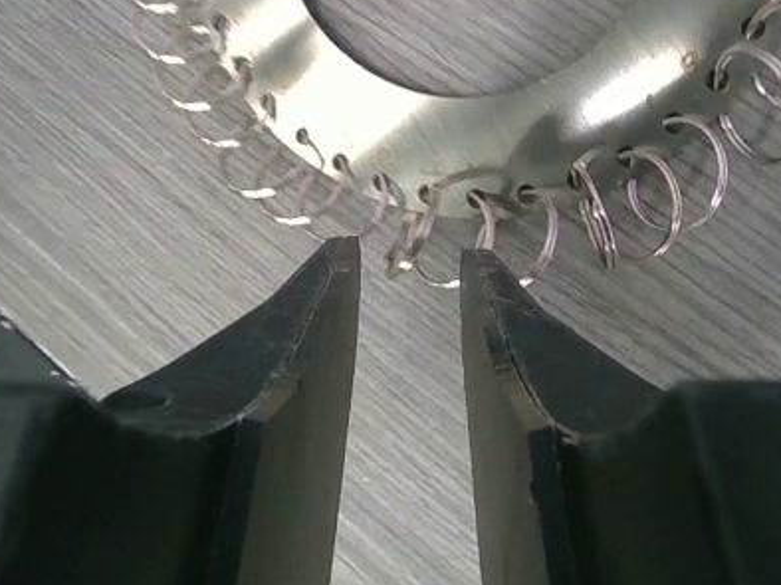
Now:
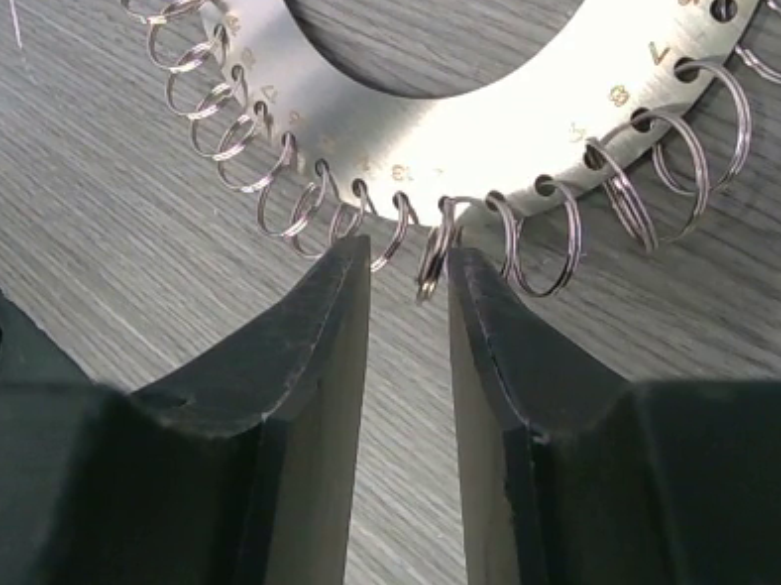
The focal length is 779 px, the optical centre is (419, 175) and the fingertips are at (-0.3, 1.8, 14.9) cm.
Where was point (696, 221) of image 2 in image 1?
[661, 250]
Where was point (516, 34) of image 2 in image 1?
[524, 55]
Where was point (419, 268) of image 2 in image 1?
[389, 246]
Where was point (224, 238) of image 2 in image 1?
[174, 184]
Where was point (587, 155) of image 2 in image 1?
[572, 176]
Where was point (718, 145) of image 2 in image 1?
[687, 189]
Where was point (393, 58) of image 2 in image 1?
[394, 48]
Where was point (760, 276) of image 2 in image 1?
[698, 299]
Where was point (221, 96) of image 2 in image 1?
[196, 44]
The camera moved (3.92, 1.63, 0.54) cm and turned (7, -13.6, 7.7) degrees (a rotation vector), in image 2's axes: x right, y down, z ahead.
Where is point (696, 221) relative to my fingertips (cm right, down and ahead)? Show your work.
Same point in image 1: (661, 250)
Lens distortion: small
Corrected for the turn = (661, 250) rotated by (-7, 13.6, -7.7) degrees = (907, 311)
Disparity in x = 907 − 696 = 211 px
Pixels from centre = 907 − 419 = 488 px
Depth = (focal length × move right − pixels from centre × move ahead) / disparity = (779 × 3.92 − 488 × 0.54) / 211 = (3053.68 − 263.52) / 211 = 2790.16 / 211 = 13.2 cm
Right of the camera = (x − centre x) × depth / focal length = (696 − 419) × 13.2 / 779 = 4.7 cm
Down from the camera = (y − centre y) × depth / focal length = (221 − 175) × 13.2 / 779 = 0.8 cm
Offset = (right, down, depth) − fingertips = (4.7, 0.8, 13.2) − (-0.3, 1.8, 14.9) = (5.0, -1.0, -1.7) cm
Is that point where the fingertips would close? no
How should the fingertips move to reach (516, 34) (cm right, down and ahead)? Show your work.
Same point in image 1: (524, 55)
Lens distortion: small
Corrected for the turn = (524, 55) rotated by (-7, 13.6, -7.7) degrees = (707, 121)
Disparity in x = 707 − 516 = 191 px
Pixels from centre = 707 − 419 = 288 px
Depth = (focal length × move right − pixels from centre × move ahead) / disparity = (779 × 3.92 − 288 × 0.54) / 191 = (3053.68 − 155.52) / 191 = 2898.16 / 191 = 15.2 cm
Right of the camera = (x − centre x) × depth / focal length = (516 − 419) × 15.2 / 779 = 1.9 cm
Down from the camera = (y − centre y) × depth / focal length = (34 − 175) × 15.2 / 779 = -2.8 cm
Offset = (right, down, depth) − fingertips = (1.9, -2.8, 15.2) − (-0.3, 1.8, 14.9) = (2.2, -4.6, 0.3) cm
Is that point where the fingertips would close? no
